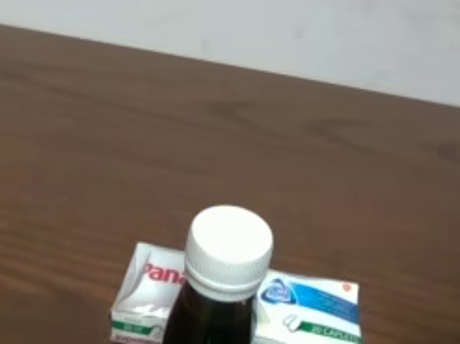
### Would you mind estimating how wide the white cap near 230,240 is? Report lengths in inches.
About 1.1 inches

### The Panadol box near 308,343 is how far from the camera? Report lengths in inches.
About 11.1 inches

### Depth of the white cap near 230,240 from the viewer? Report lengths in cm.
About 20.9 centimetres

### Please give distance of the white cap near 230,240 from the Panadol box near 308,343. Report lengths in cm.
About 10.0 centimetres

